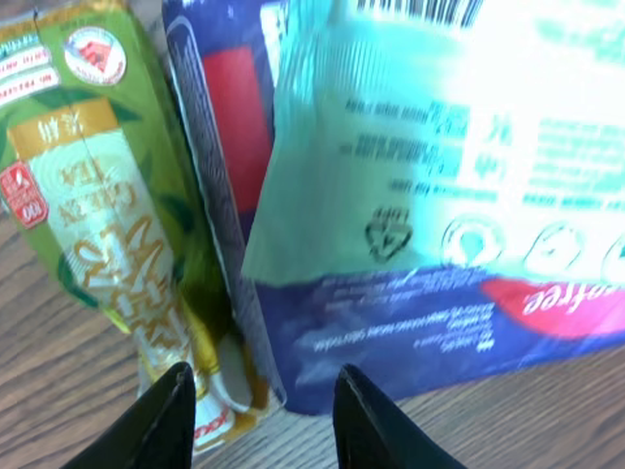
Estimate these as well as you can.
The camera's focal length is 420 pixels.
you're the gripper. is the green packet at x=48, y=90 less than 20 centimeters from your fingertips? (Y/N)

Y

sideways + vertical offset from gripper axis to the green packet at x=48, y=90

5.4 centimeters to the left, then 6.0 centimeters up

